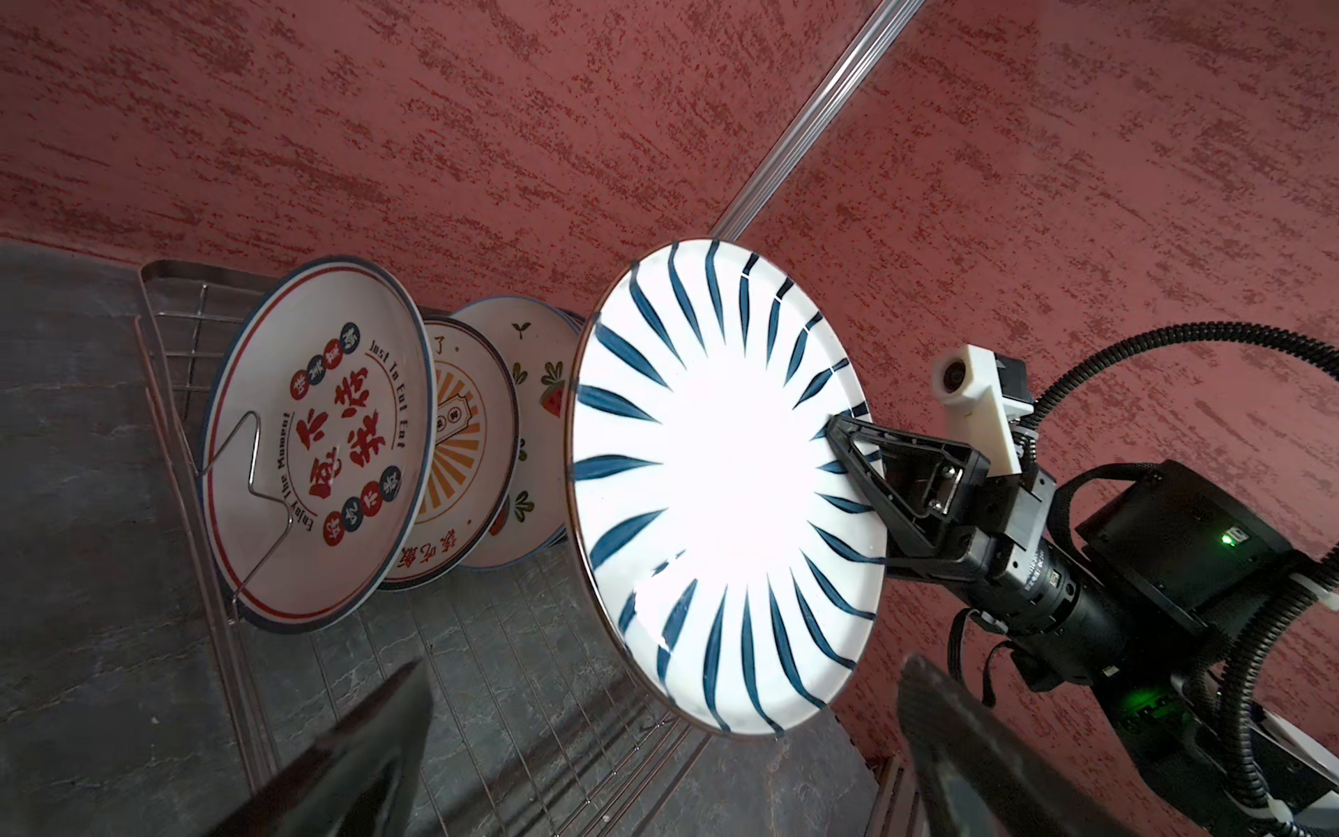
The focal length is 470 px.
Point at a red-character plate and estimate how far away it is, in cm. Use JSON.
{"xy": [328, 367], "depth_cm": 29.4}
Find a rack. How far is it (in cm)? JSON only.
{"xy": [555, 742], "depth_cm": 36.4}
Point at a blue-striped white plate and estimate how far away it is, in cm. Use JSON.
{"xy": [732, 538], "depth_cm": 20.9}
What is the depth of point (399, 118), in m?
0.440
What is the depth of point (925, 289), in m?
0.657
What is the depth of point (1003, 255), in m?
0.608
